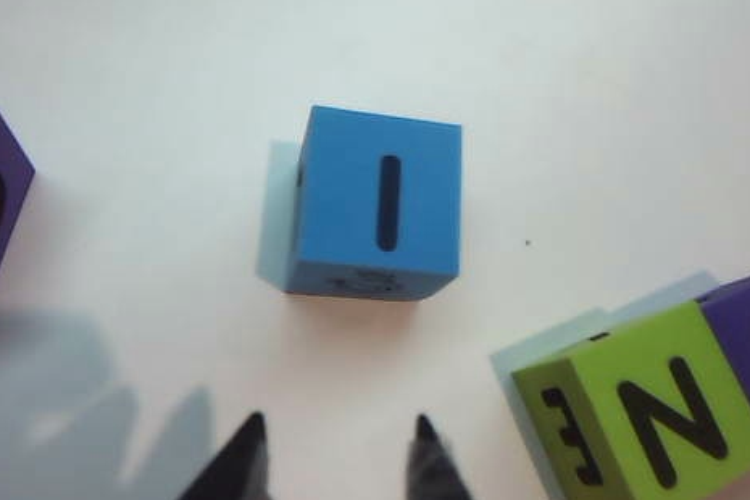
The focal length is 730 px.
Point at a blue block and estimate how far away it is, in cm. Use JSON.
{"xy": [376, 233], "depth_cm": 22.0}
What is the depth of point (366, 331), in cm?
25.7
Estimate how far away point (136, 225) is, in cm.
25.3
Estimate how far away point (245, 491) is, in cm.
8.2
